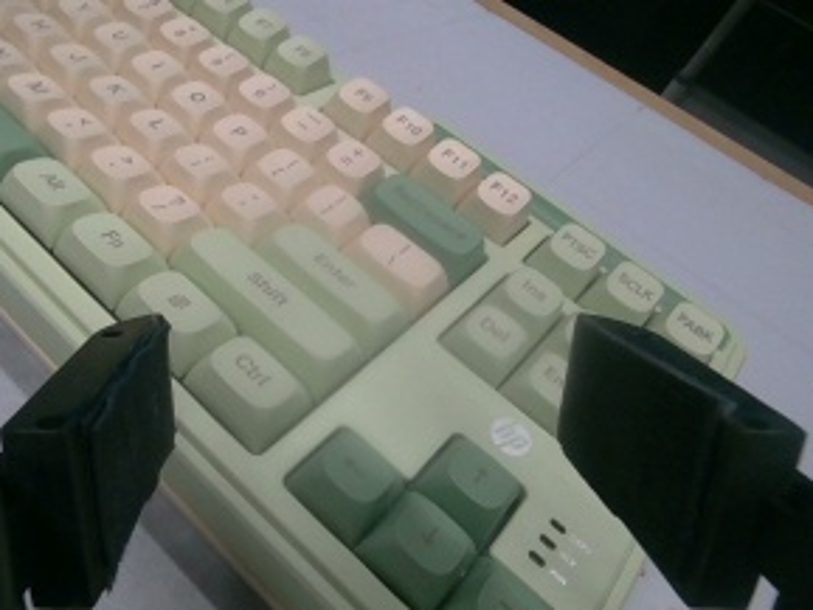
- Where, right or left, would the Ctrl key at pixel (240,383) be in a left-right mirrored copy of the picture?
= right
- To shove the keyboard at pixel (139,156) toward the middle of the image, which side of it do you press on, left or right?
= left
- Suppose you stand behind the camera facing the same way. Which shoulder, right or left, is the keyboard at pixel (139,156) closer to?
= left
